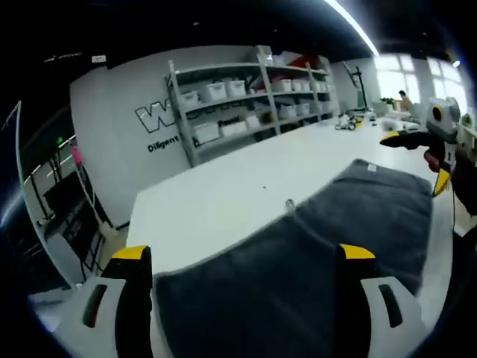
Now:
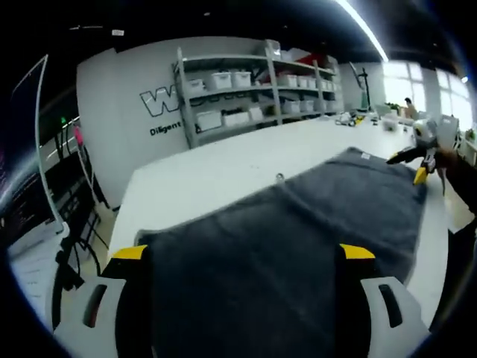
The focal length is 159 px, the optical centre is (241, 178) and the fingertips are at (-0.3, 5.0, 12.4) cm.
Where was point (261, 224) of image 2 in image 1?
[277, 263]
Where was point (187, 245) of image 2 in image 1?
[205, 287]
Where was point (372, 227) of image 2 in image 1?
[383, 252]
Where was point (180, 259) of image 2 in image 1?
[199, 302]
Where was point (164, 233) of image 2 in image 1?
[180, 276]
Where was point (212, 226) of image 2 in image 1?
[227, 266]
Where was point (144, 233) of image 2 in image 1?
[160, 276]
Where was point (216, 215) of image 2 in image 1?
[231, 253]
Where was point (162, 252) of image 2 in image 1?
[181, 296]
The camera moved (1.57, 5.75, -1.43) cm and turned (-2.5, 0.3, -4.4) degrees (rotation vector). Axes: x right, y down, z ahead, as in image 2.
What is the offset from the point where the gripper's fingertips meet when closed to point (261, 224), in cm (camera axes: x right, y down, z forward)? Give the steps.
Same point in image 1: (277, 263)
Lens distortion: too large to triangulate
Depth ≈ 25.3 cm
Right of the camera ≈ 3.4 cm
Down from the camera ≈ 7.6 cm
From the fingertips = (right, down, depth) − fingertips = (3.4, 7.6, 25.3) − (-0.3, 5.0, 12.4) = (3.7, 2.6, 12.9) cm
Would the fingertips close on that exact spot? no
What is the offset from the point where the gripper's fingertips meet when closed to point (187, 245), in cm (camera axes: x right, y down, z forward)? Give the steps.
Same point in image 1: (205, 287)
Lens distortion: too large to triangulate
Depth ≈ 23.2 cm
Right of the camera ≈ -8.7 cm
Down from the camera ≈ 10.7 cm
From the fingertips = (right, down, depth) − fingertips = (-8.7, 10.7, 23.2) − (-0.3, 5.0, 12.4) = (-8.4, 5.7, 10.8) cm
Would the fingertips close on that exact spot? no
